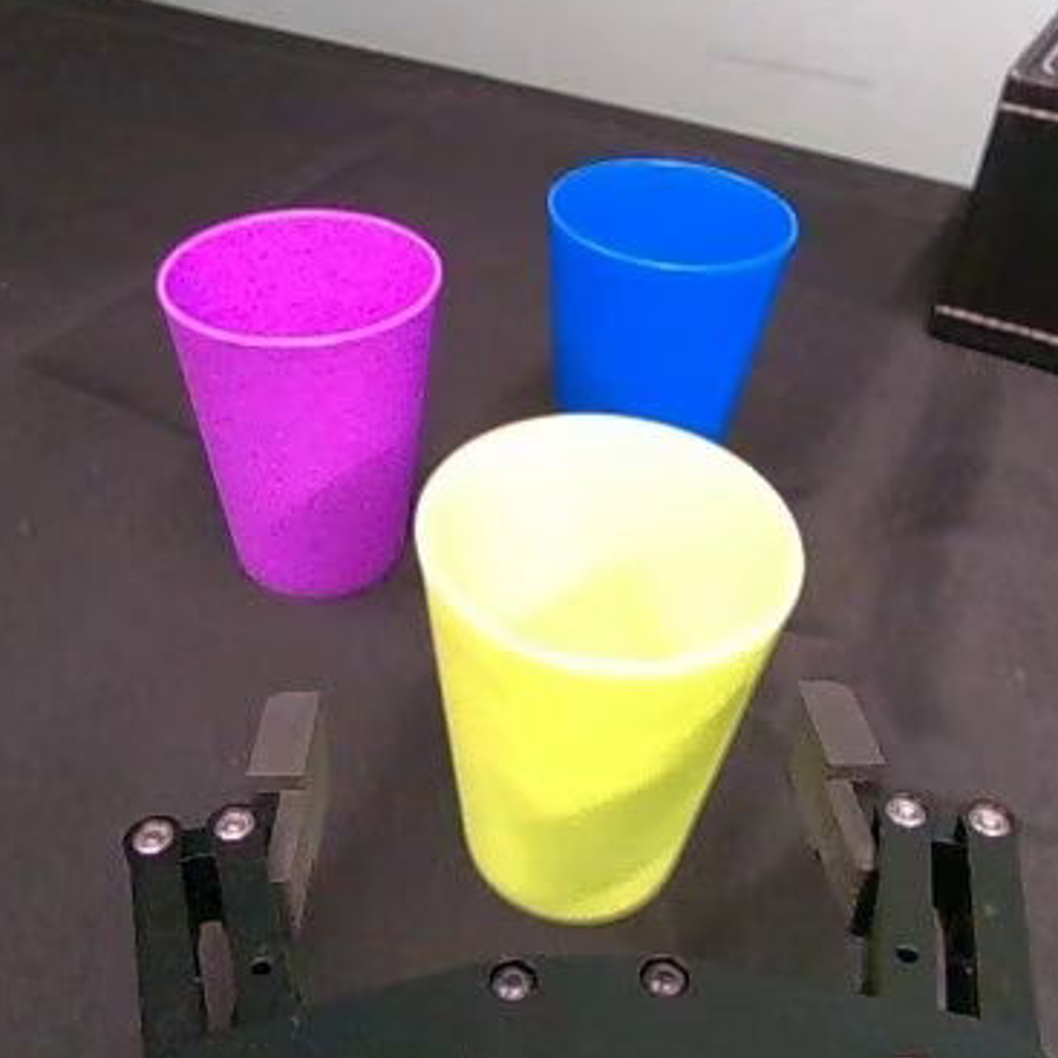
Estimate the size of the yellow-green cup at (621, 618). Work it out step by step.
True span ~ 9.0 cm
Edges: (588, 415), (665, 879)
Apparent span = sqrt((665 - 588)**2 + (879 - 415)**2) = 470 px
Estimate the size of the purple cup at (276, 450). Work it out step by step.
True span ~ 9.4 cm
Edges: (259, 582), (308, 208)
Apparent span = sqrt((308 - 259)**2 + (582 - 208)**2) = 377 px
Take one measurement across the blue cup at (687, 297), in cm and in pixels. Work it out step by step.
True span ~ 5.4 cm
Edges: (552, 270), (766, 313)
Apparent span = sqrt((766 - 552)**2 + (313 - 270)**2) = 218 px
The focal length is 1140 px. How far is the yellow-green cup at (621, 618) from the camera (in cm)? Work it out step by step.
Depth = focal length * true span / apparent span = 1140 * 9.0 / 470 = 21.8 cm
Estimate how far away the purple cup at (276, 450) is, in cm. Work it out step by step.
Depth = focal length * true span / apparent span = 1140 * 9.4 / 377 = 28.4 cm
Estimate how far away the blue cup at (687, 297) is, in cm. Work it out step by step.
Depth = focal length * true span / apparent span = 1140 * 5.4 / 218 = 28.2 cm
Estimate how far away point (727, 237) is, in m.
0.315
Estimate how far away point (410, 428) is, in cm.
26.8
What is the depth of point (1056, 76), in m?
0.346
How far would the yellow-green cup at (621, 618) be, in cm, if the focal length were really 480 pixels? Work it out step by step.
Depth = focal length * true span / apparent span = 480 * 9.0 / 470 = 9.2 cm
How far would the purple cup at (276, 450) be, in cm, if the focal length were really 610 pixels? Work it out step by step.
Depth = focal length * true span / apparent span = 610 * 9.4 / 377 = 15.2 cm
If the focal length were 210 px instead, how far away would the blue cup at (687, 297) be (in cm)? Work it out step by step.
Depth = focal length * true span / apparent span = 210 * 5.4 / 218 = 5.2 cm
